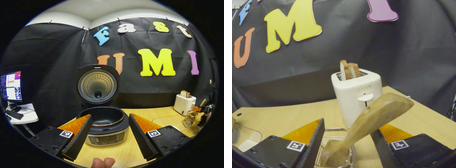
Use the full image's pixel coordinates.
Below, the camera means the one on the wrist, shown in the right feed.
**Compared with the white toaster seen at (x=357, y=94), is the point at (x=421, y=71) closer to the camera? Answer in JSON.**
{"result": false}

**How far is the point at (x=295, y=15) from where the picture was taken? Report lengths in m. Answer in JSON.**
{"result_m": 0.368}

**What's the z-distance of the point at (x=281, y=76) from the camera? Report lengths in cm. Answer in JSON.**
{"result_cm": 46.1}

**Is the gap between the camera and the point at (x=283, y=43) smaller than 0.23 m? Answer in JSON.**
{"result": false}

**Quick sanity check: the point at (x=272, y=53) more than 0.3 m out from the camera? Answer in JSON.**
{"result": true}

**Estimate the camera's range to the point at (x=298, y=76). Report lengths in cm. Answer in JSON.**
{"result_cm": 46.4}

